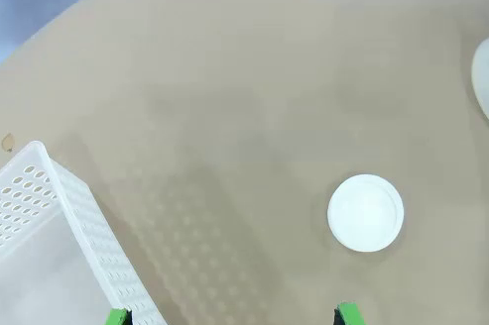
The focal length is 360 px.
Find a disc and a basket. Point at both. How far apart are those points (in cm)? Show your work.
Disc: at (365, 211), depth ≈ 23.9 cm
Basket: at (20, 228), depth ≈ 25.3 cm
Difference in the image plane ≈ 26.4 cm
Depth difference = 25.3 − 23.9 = 1.4 cm
Total distance = √(difference in the image plane² + depth difference²) = √(26.4² + 1.4²) = 26.4 cm
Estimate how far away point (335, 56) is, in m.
0.264
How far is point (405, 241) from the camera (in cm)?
24.1
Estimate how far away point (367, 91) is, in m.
0.258
